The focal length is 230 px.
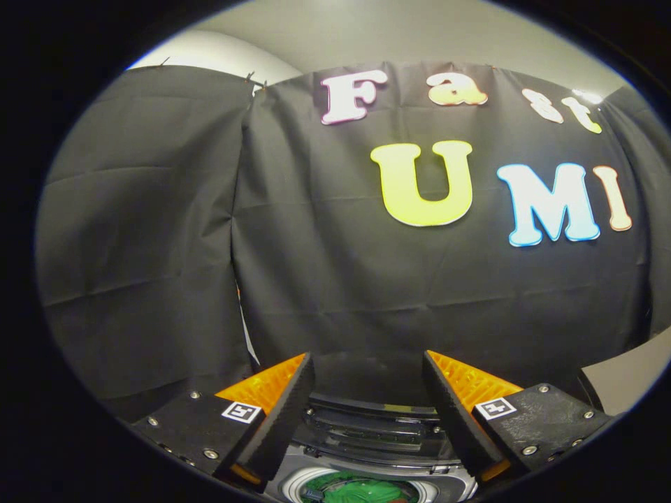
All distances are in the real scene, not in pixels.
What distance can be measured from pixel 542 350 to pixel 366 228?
30.66 inches

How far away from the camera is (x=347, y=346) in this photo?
0.661 metres

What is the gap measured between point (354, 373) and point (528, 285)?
25.53 inches

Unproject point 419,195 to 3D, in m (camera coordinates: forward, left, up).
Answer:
(0.645, -0.250, 0.197)

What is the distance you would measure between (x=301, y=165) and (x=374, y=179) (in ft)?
0.814

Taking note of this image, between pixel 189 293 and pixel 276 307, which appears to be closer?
pixel 189 293

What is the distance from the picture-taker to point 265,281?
677 millimetres

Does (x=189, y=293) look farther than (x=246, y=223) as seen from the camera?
No

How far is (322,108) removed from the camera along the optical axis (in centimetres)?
72.7

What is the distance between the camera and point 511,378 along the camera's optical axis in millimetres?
488

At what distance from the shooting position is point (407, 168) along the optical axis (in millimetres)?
652

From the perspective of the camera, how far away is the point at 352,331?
0.662 metres

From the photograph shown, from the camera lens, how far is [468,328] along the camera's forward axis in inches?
22.54

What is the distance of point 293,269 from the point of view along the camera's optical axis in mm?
678

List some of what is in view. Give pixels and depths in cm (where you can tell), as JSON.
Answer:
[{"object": "black cloth wall", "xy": [337, 279], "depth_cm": 67.9}, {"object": "washing machine", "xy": [372, 447]}]

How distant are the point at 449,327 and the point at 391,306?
0.199 metres

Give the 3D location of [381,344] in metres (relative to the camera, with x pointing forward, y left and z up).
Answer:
(0.644, -0.133, -0.331)
